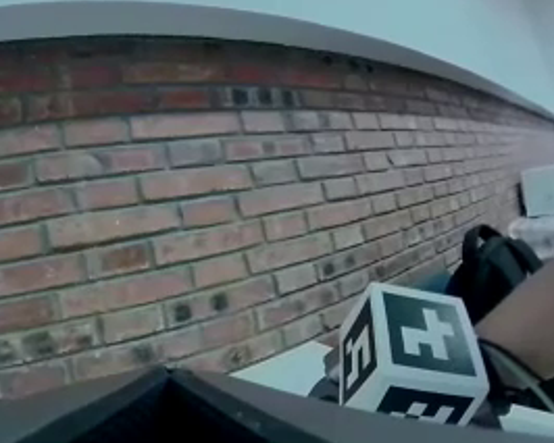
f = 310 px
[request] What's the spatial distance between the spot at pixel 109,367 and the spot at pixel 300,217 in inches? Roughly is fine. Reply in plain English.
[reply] It comes to 20 in.
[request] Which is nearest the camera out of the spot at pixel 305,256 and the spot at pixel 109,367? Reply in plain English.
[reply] The nearer one is the spot at pixel 109,367.
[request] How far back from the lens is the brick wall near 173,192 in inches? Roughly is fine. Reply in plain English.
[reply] Close to 22 in.
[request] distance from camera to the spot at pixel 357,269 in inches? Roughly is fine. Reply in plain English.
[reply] Maybe 32 in.
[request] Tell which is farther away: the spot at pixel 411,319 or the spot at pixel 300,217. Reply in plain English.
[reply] The spot at pixel 300,217 is the farther one.
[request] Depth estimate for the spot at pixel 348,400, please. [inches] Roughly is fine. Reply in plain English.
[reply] Depth: 7 in.
